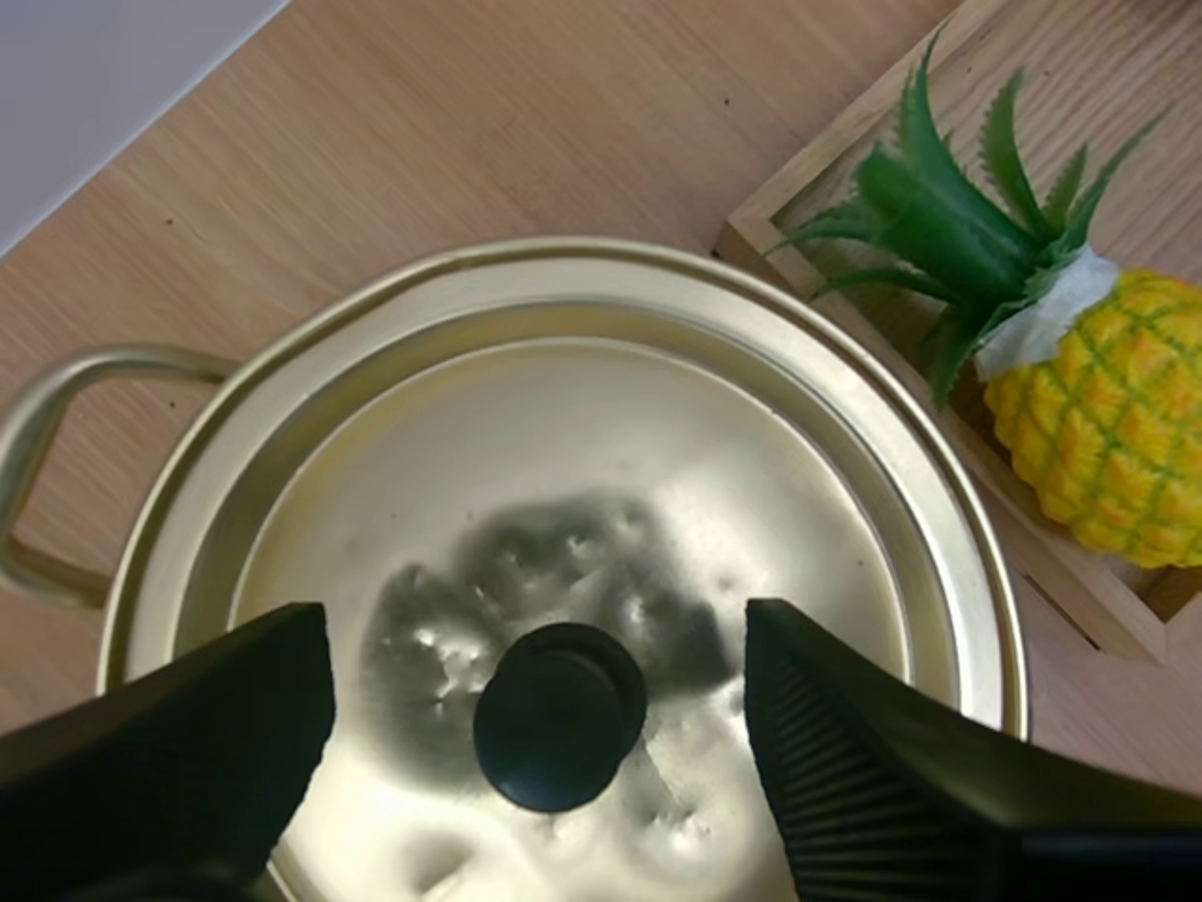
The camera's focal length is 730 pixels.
Looking through the camera, the knob at column 560, row 716 is about eleven centimetres away.
The span of the knob at column 560, row 716 from edge to edge is two centimetres.
In the real world, the longest dimension of the knob at column 560, row 716 is about three centimetres.
The 3D distance between the lid at column 564, row 451 and the knob at column 560, row 716 comes to five centimetres.
